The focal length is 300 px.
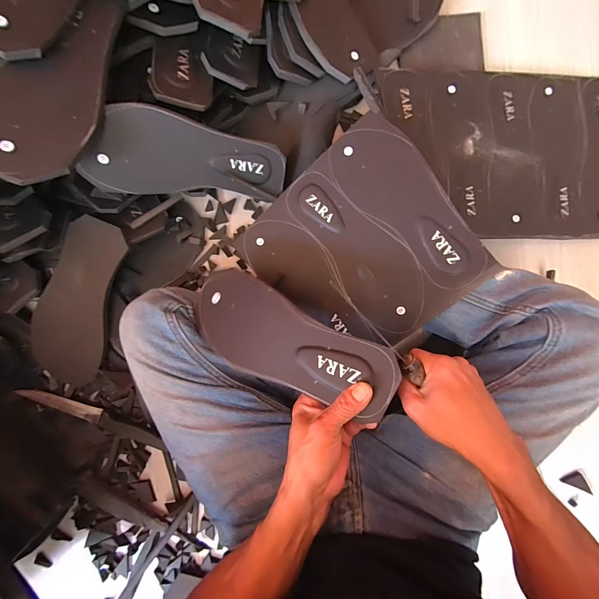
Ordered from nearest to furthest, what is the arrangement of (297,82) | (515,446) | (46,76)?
1. (515,446)
2. (46,76)
3. (297,82)

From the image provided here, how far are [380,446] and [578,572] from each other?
7.33 inches

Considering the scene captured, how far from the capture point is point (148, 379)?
354 millimetres

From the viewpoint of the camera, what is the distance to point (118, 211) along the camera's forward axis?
40.4 cm

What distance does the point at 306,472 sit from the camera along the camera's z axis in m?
0.26

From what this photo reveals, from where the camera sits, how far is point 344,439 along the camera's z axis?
307 millimetres

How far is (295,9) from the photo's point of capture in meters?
0.41

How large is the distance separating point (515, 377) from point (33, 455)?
671mm

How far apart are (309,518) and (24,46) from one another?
1.764ft

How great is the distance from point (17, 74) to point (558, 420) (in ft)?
2.25

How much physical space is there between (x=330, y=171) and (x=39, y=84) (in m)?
0.33

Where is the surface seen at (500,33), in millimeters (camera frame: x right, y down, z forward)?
(340, -448, 509)

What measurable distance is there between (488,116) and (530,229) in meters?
0.18

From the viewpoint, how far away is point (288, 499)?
0.26 metres

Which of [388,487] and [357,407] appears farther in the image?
[388,487]

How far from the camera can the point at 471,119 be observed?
18.19 inches

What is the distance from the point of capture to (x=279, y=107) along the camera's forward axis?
456mm

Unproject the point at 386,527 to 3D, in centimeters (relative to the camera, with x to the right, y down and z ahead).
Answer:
(9.8, 25.6, 32.8)

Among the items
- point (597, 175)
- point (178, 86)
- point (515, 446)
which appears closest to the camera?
point (515, 446)

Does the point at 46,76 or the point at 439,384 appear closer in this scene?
the point at 439,384

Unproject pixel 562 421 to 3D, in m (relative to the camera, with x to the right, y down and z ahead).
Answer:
(0.293, 0.137, 0.330)

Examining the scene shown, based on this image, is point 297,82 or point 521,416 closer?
point 521,416

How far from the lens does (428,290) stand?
1.258ft
